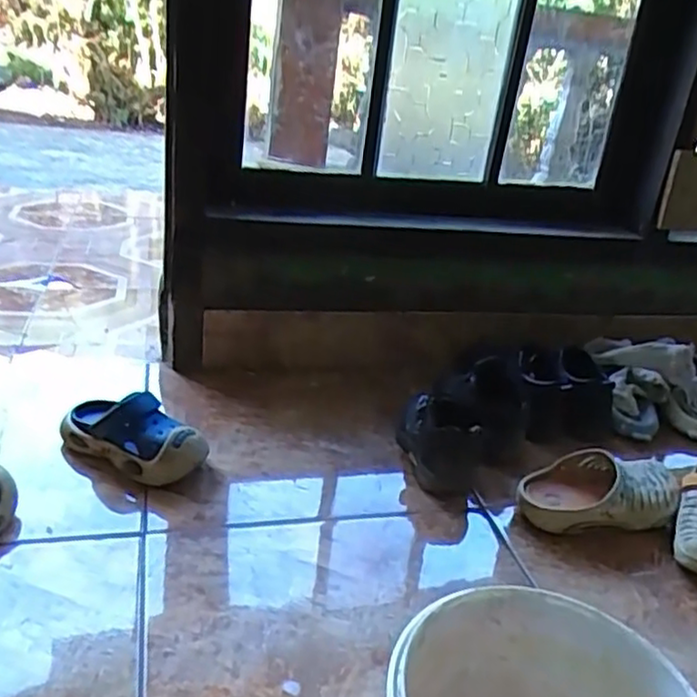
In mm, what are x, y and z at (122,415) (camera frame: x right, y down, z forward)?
(-280, 83, 853)

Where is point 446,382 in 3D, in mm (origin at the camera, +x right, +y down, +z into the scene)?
(142, 49, 999)

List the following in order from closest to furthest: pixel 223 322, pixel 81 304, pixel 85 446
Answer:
pixel 85 446 < pixel 223 322 < pixel 81 304

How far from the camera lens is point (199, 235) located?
1.075 meters

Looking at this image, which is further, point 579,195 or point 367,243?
point 579,195

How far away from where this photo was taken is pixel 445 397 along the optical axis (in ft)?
3.102

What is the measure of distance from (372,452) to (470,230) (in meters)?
0.433

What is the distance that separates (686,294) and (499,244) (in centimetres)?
36.8

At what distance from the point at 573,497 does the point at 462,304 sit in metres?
0.417

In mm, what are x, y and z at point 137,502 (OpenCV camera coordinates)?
(-254, 186, 830)

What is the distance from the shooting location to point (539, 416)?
3.558 feet

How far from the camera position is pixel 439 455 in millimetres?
896

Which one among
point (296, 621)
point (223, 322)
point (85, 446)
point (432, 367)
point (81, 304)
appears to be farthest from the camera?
point (81, 304)

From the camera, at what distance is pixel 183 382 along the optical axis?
3.432 ft

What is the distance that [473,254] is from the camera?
115.7 centimetres

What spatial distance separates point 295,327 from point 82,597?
0.534m

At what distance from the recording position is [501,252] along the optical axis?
1175 millimetres

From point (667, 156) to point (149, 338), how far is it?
952 mm

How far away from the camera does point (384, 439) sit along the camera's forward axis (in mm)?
981

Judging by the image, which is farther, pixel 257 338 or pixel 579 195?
pixel 579 195

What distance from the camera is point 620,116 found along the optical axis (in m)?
1.244

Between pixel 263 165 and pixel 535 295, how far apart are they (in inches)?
19.51
